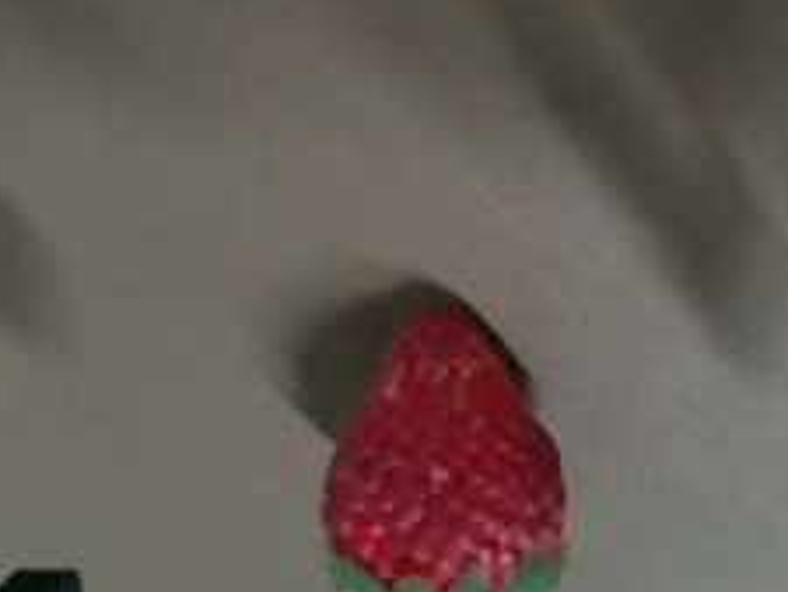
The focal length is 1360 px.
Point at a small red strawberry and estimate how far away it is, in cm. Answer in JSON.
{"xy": [446, 499], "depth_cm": 16.0}
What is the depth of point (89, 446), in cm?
19.1
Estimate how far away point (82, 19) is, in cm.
15.0
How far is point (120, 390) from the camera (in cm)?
18.4
